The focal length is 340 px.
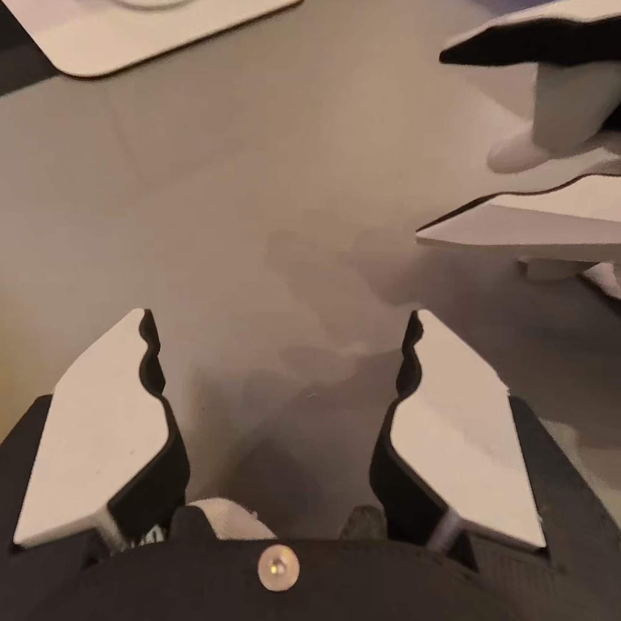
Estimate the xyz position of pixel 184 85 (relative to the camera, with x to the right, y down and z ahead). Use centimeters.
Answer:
(-9.4, -16.2, 25.0)

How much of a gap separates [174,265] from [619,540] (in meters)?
0.189

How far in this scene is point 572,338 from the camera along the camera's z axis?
0.193 m

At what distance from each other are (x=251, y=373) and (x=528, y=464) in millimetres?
118

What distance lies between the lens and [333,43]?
290 mm

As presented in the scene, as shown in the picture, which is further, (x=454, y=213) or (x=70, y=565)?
(x=454, y=213)

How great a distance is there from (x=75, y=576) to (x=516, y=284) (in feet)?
0.741

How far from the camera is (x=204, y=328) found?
16.9 centimetres

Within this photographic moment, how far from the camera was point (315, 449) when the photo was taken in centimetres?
15.0

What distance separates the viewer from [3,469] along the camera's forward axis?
0.059m

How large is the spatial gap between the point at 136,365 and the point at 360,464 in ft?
0.355

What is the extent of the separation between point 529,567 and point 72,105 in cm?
32.1

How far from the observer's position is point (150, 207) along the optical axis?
0.198 metres

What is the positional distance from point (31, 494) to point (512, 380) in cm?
19.5

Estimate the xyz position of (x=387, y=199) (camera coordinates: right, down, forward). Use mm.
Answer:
(46, -69, 223)

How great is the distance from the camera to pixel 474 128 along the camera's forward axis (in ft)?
0.856

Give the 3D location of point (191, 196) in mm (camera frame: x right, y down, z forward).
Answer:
(-74, -69, 206)

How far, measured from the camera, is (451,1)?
1.102 feet

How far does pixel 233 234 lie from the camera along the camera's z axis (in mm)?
197
